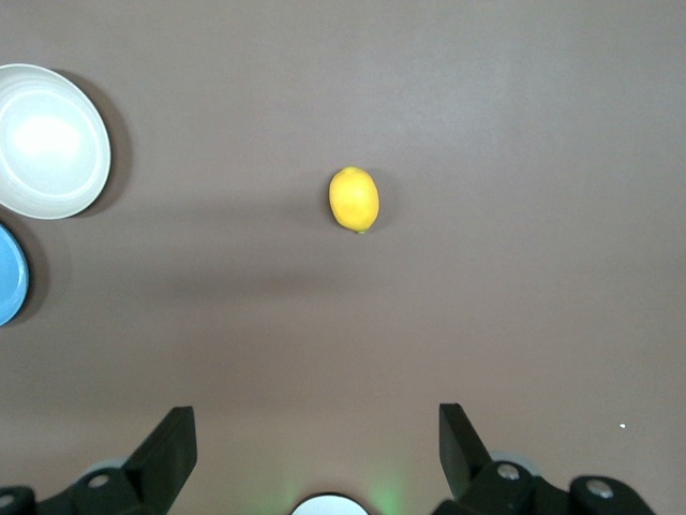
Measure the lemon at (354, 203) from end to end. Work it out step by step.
Physical size ≈ 8.0 cm
Endpoints: (354, 167), (354, 230)
Size in pixels = 230 - 167 = 63 px
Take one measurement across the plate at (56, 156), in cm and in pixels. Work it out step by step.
Physical size ≈ 18.9 cm
Endpoints: (55, 72), (55, 218)
Size in pixels = 218 - 72 = 146 px
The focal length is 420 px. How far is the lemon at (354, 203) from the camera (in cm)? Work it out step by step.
Distance = focal length · physical size / size in pixels = 420 · 8.0 / 63 = 53.3 cm
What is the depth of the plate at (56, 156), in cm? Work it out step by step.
Distance = focal length · physical size / size in pixels = 420 · 18.9 / 146 = 54.4 cm
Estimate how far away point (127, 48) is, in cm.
53.1
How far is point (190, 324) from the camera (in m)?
0.617
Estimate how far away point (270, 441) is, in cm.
65.8
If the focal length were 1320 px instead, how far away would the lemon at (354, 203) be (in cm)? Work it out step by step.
Distance = focal length · physical size / size in pixels = 1320 · 8.0 / 63 = 167.6 cm
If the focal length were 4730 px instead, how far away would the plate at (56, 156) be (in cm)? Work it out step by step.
Distance = focal length · physical size / size in pixels = 4730 · 18.9 / 146 = 612.3 cm
